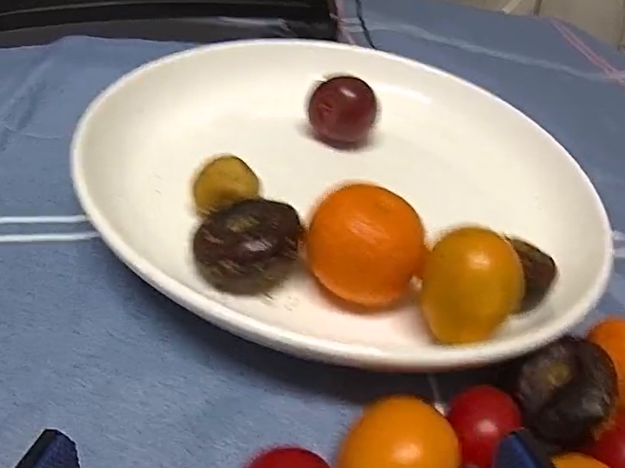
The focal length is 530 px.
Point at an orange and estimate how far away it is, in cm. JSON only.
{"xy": [366, 240], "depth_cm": 17.7}
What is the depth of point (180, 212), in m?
0.228
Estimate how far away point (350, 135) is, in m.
0.269
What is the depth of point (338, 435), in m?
0.168
